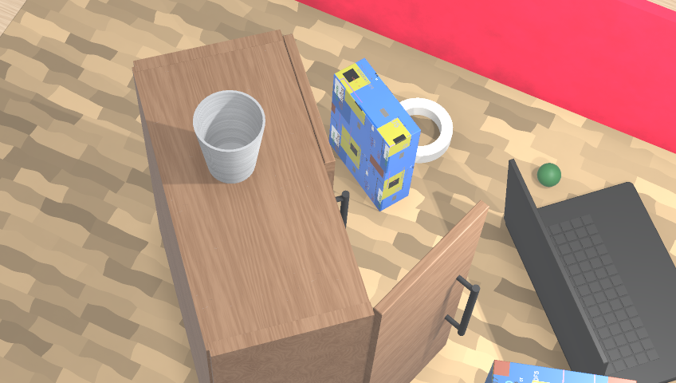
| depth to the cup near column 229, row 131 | 1.61 m. |
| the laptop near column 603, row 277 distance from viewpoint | 2.06 m. |
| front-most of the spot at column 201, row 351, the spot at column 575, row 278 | The spot at column 201, row 351. |
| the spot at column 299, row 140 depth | 1.64 m. |
